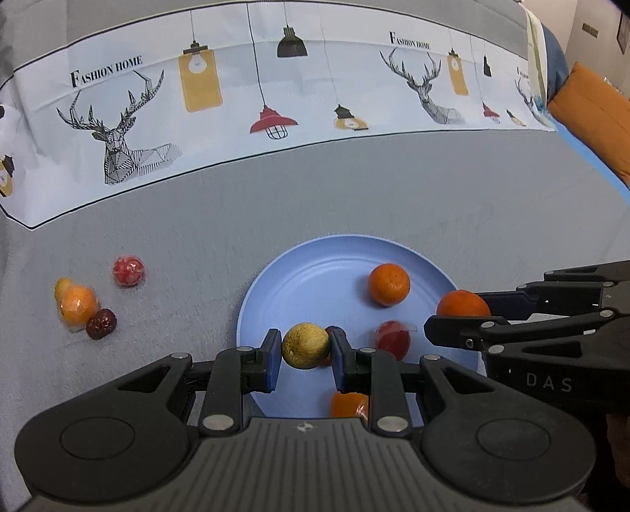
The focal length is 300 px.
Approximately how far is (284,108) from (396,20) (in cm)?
36.1

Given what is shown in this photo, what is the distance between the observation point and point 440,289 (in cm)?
26.4

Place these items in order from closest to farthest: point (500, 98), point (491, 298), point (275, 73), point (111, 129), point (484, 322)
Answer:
point (484, 322) → point (491, 298) → point (111, 129) → point (275, 73) → point (500, 98)

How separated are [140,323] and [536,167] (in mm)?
770

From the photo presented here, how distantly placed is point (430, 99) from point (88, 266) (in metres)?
0.71

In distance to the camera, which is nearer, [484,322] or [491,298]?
[484,322]

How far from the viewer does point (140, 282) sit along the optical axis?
0.839 feet

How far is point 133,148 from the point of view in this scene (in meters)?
0.38

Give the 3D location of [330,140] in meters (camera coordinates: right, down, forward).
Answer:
(0.025, -0.184, 0.450)

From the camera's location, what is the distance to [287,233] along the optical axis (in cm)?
31.5

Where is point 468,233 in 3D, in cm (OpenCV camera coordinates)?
(19.7, -3.0, 34.3)

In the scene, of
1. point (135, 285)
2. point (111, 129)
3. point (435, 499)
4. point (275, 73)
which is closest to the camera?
point (435, 499)

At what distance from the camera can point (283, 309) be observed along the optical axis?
0.25 meters

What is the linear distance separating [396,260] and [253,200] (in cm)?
17.8

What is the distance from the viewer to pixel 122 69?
33.4 cm

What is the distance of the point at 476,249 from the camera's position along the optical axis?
327 millimetres

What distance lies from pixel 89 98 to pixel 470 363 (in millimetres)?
615

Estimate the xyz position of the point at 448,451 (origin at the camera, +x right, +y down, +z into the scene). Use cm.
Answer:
(2.8, 4.0, 4.7)

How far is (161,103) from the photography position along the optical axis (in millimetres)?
383

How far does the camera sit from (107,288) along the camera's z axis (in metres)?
0.25

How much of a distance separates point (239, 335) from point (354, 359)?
0.12 m

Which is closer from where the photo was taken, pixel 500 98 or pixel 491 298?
pixel 491 298

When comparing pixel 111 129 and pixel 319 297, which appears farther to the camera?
pixel 111 129
